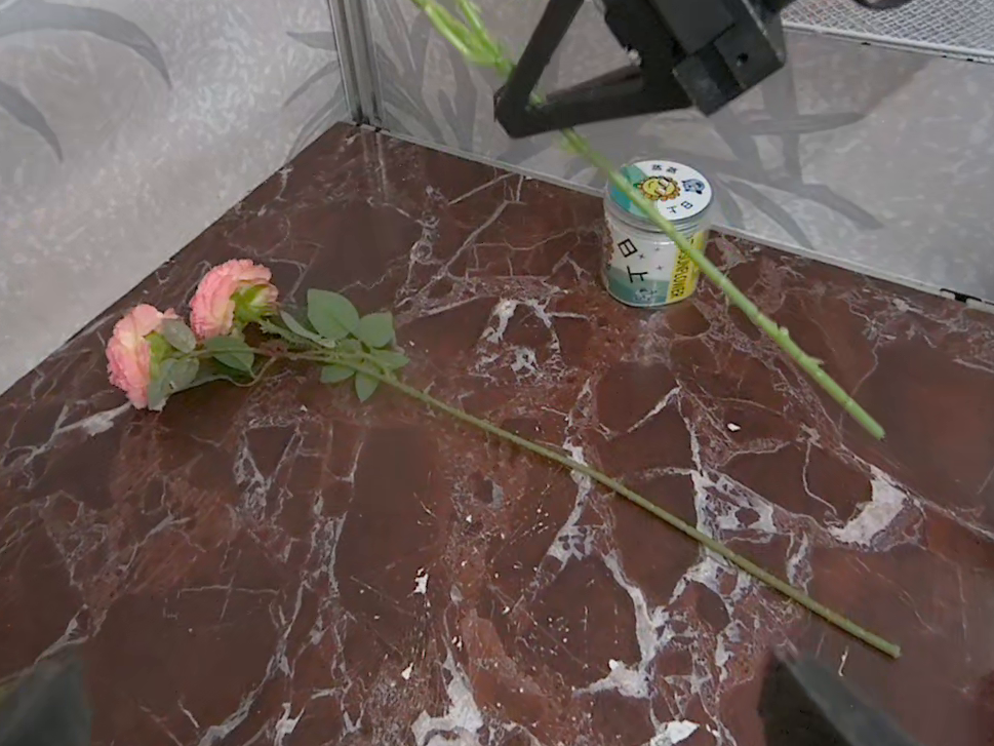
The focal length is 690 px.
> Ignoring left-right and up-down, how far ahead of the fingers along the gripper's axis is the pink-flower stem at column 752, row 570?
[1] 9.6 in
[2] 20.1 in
1
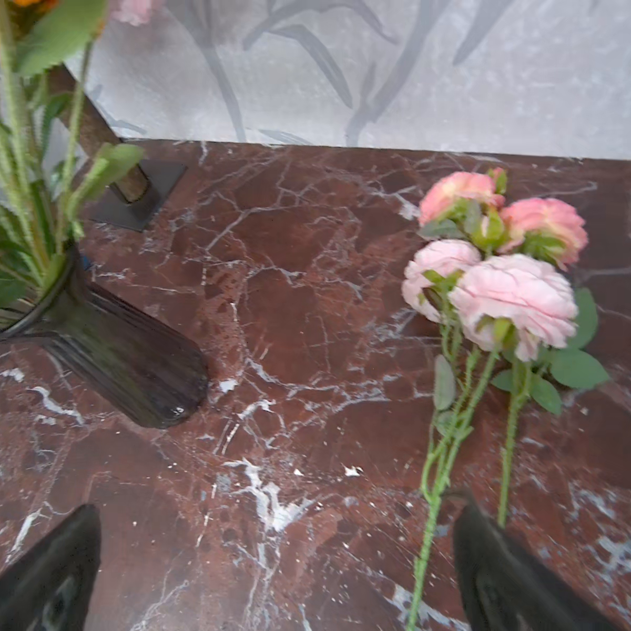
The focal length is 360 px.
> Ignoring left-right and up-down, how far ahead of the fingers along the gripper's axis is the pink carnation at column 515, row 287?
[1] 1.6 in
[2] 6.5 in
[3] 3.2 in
2
